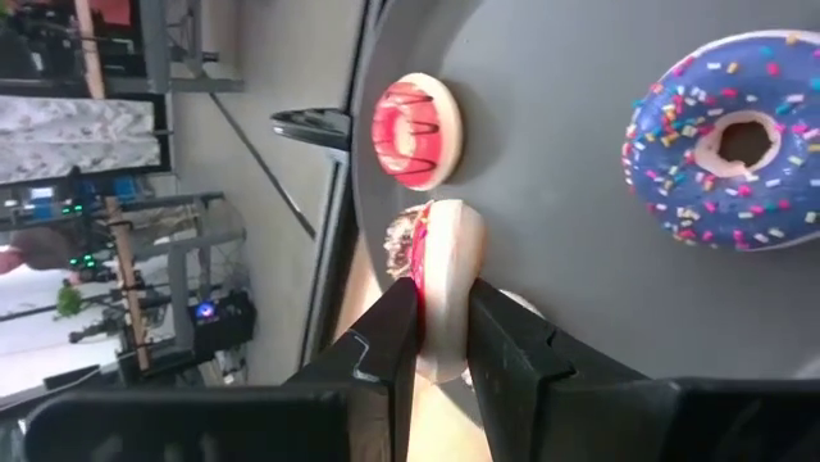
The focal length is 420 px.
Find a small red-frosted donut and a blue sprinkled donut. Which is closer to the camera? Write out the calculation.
Small red-frosted donut: at (417, 119), depth ≈ 17.2 cm
Blue sprinkled donut: at (733, 203), depth ≈ 9.4 cm
Compare the depths: 9.4 < 17.2
Closer: blue sprinkled donut
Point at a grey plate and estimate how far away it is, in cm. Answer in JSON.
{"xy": [545, 63], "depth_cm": 13.9}
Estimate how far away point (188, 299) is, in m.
3.47
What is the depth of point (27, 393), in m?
3.41
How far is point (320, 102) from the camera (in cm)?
203.5
